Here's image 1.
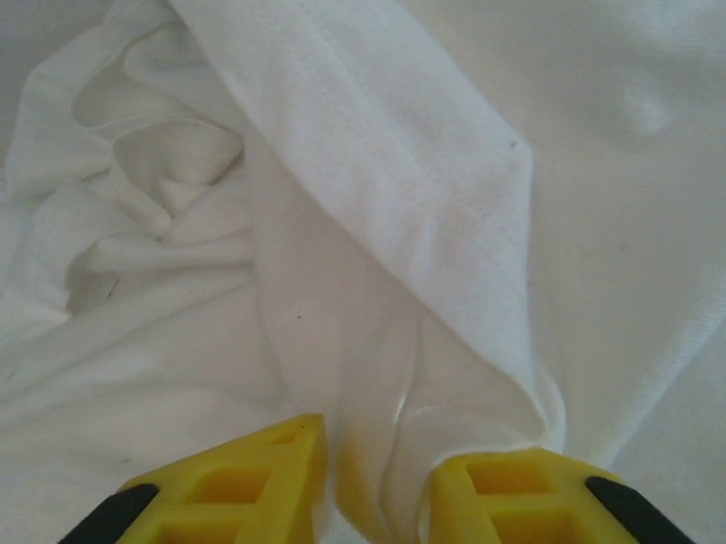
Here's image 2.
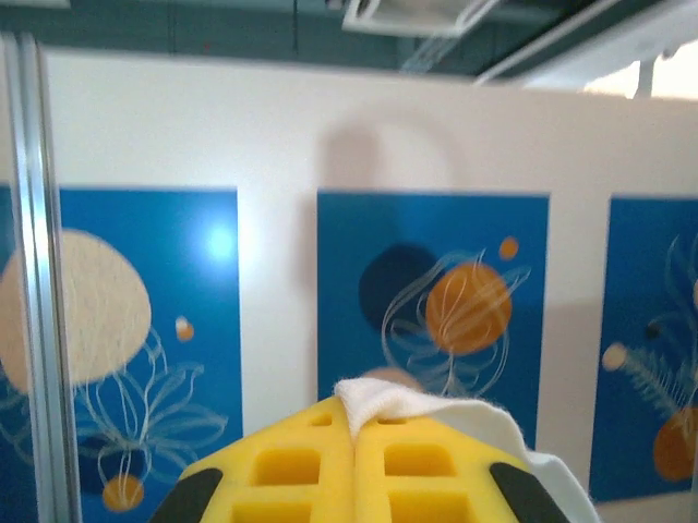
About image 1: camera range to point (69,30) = 9.0 in
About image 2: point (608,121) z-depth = 30.0 in
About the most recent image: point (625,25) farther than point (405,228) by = 86.5 in
